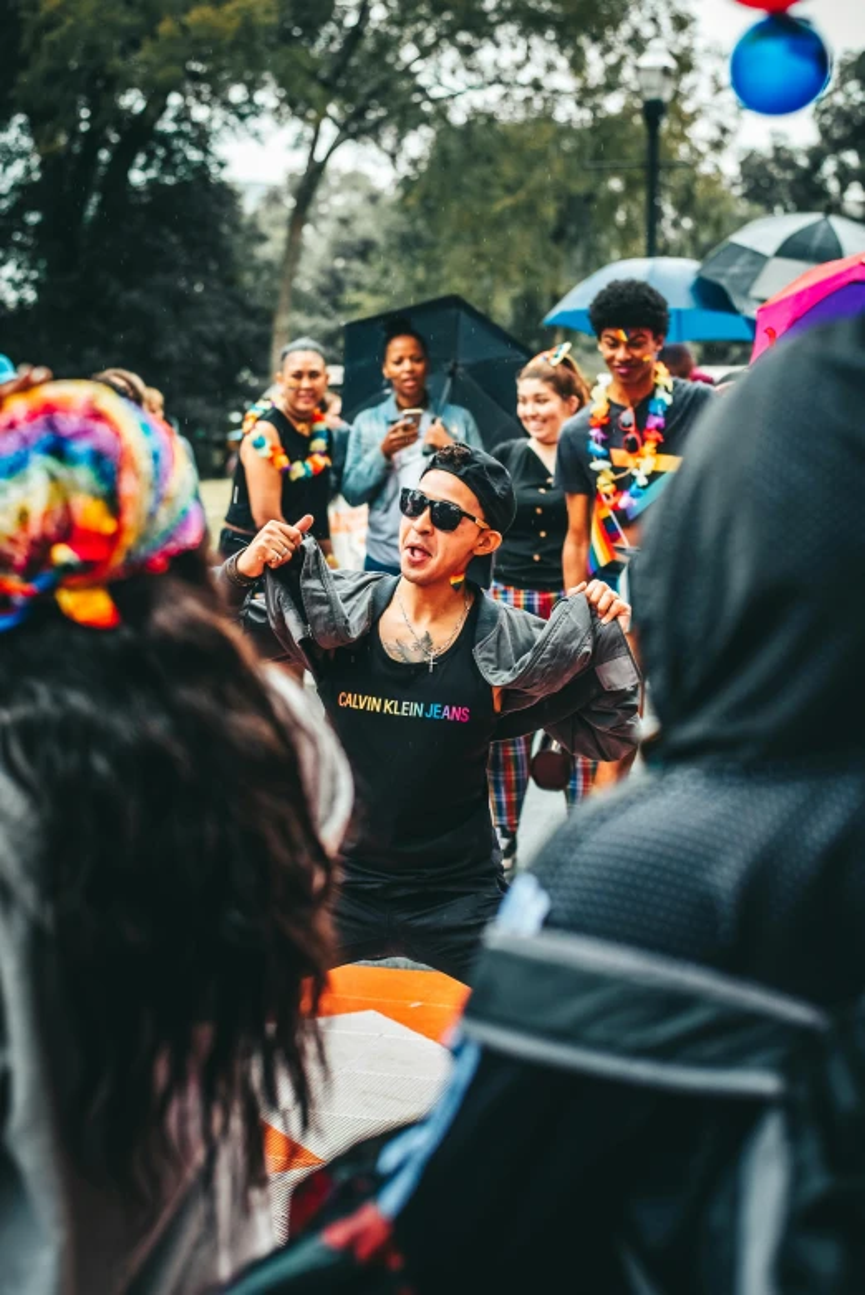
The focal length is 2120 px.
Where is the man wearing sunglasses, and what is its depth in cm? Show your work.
Position in the image: (434, 701)
Edges: (434, 457), (439, 969)
Size in the image = sqrt((439 - 434)^2 + (969 - 457)^2) = 512 px
Real size ≈ 120.6 cm
Distance from the camera = focal length * real size / size in the image = 2120 * 120.6 / 512 = 499.4 cm
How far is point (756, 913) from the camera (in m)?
3.042
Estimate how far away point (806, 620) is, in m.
3.037
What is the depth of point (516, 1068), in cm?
303.5
